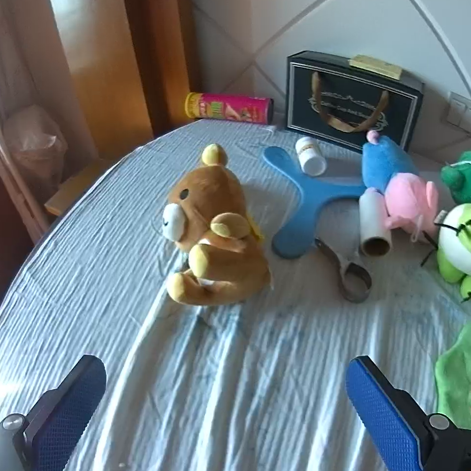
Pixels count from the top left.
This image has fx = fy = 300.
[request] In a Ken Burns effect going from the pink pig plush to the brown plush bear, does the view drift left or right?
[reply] left
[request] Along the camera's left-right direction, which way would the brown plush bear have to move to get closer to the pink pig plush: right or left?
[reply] right
